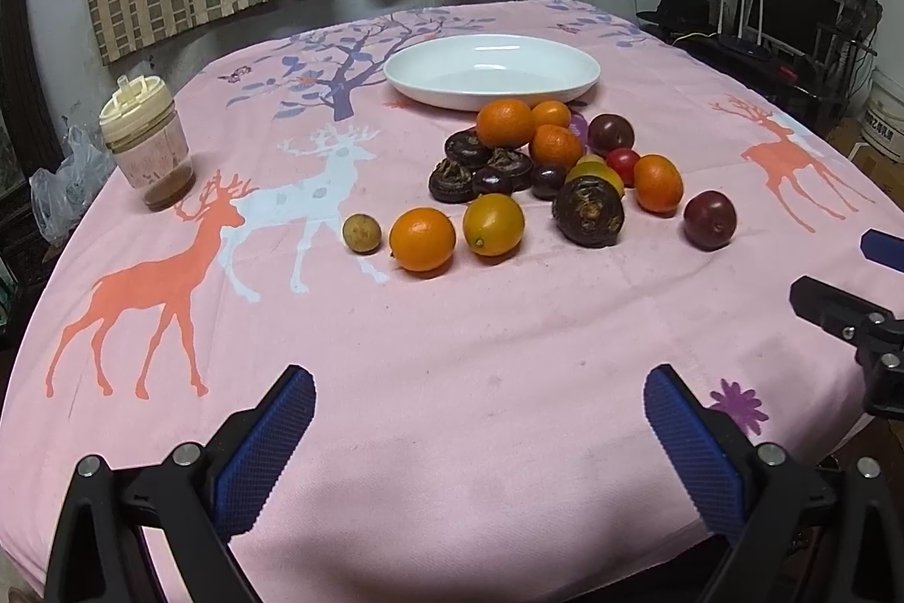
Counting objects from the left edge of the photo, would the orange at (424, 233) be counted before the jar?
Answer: no
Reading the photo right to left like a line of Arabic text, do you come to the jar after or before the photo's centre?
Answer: after
